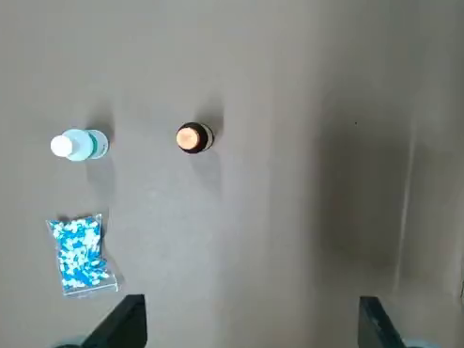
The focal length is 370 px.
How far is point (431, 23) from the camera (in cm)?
57.7
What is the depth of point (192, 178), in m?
0.599
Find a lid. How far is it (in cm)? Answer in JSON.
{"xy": [62, 148], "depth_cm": 48.9}
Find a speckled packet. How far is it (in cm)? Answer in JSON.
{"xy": [85, 273], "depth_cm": 60.6}
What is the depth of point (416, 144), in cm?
60.0
